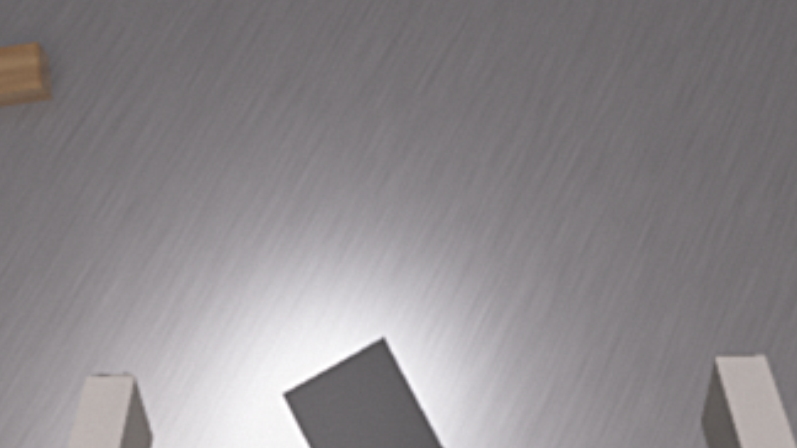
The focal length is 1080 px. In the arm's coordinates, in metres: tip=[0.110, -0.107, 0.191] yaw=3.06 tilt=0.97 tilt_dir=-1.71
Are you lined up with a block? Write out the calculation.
Block: pixel (362, 424)
Spot straight below the gripper: (365, 413)
Offset right in the image ≈ -0.001 m
Offset up in the image ≈ -0.003 m
Image right, in the arm's axes = (cos(yaw), sin(yaw)) = (cos(3.06), sin(3.06)) = (-0.997, 0.082)
Image up, in the arm's axes = (-sin(yaw), cos(yaw)) = (-0.082, -0.997)
Move = offset right × image right + offset up × image up = -0.001 × (-0.997, 0.082) + (-0.003) × (-0.082, -0.997) = (0.001, 0.003) m
New position = tip + move = (0.110, -0.107) + (0.001, 0.003) = (0.111, -0.104) m
Length of the move = √(0.001² + 0.003²) = 0.003 m
Lined up (within 0.02 m)? 0.003 < 0.02, so yes
